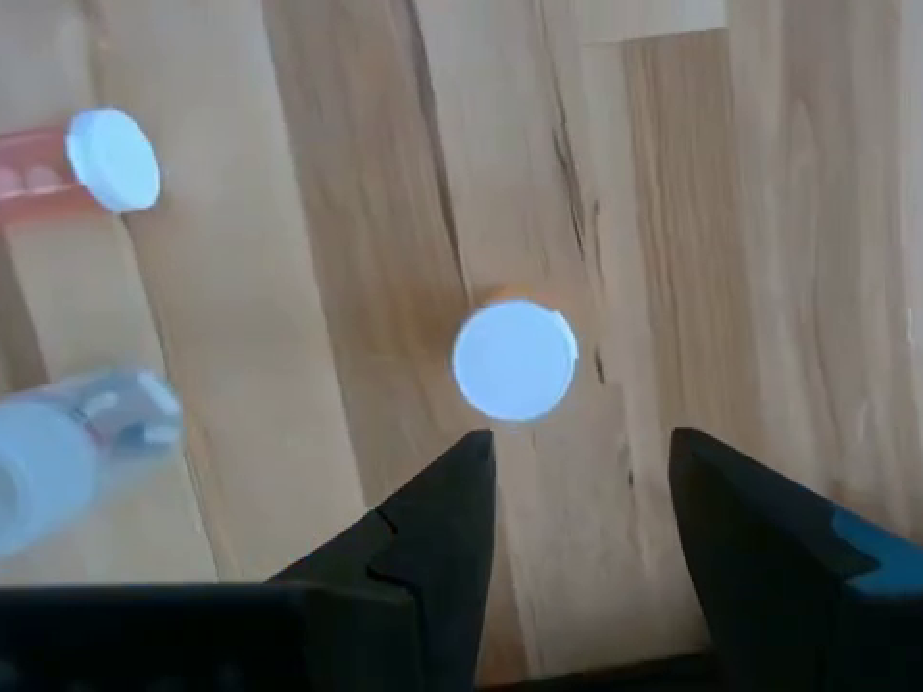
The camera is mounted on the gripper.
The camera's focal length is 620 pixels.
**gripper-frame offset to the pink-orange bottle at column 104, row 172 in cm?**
12.1cm to the left, 4.2cm up and 6.9cm forward in the gripper frame.

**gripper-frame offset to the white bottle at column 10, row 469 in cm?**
12.4cm to the left, 1.6cm down and 1.9cm forward in the gripper frame.

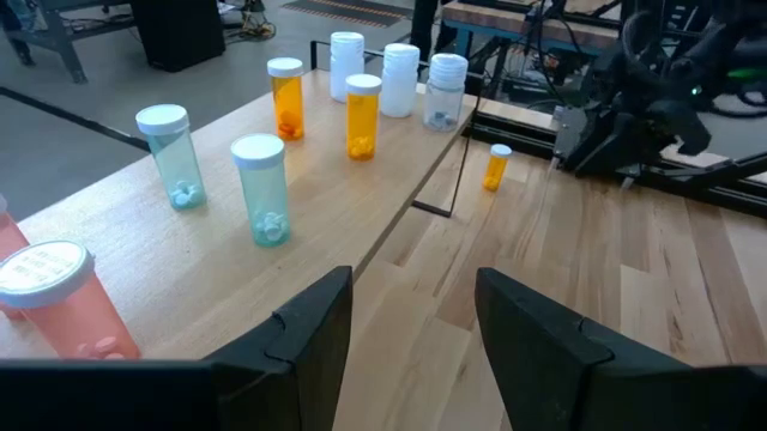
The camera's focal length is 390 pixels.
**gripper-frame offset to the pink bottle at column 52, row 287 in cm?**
11.7cm to the left, 0.8cm down and 1.1cm forward in the gripper frame.

